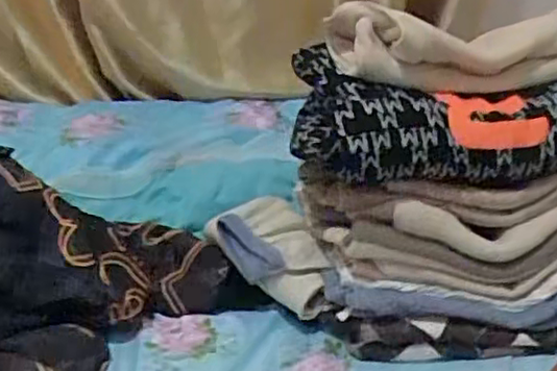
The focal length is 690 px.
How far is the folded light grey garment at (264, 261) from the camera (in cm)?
93.7
